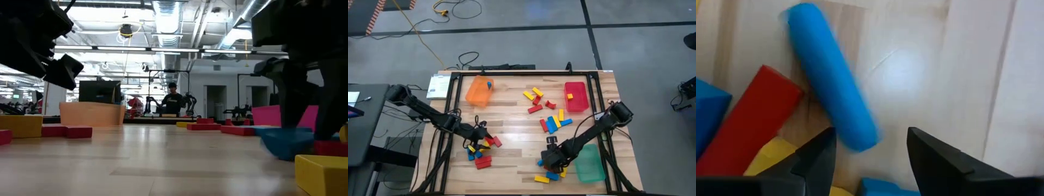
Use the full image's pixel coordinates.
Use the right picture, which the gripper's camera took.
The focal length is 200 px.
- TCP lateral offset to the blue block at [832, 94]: Left by 0.021 metres.
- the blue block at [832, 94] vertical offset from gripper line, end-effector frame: Up by 0.023 metres.
